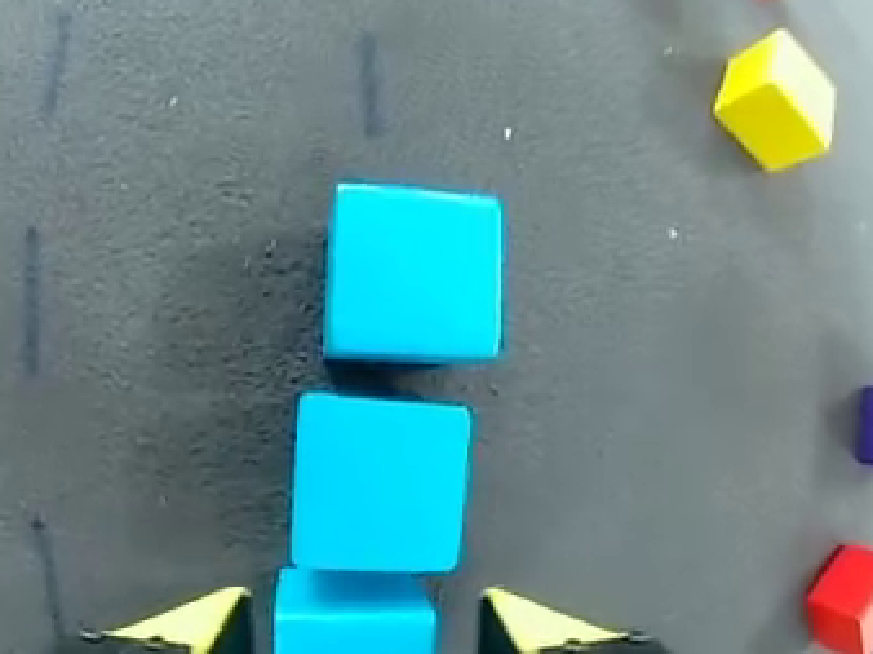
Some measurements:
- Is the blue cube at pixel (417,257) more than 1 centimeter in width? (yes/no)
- yes
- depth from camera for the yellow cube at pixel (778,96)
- approximately 11 centimeters
